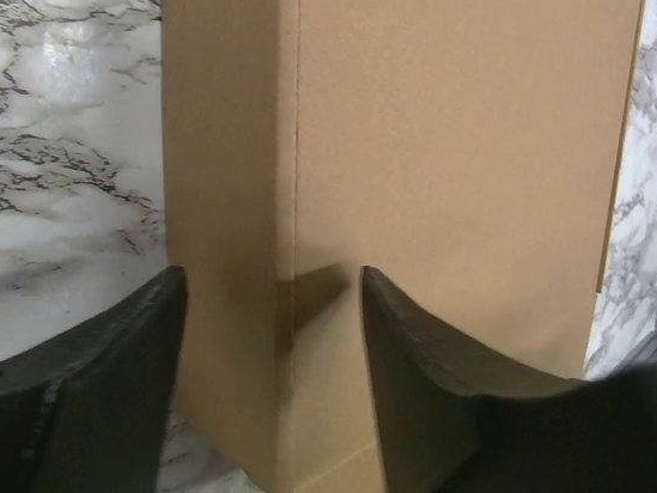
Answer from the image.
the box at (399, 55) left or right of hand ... Right.
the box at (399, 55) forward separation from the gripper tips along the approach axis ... 0.049 meters.
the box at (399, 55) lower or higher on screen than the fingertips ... Higher.
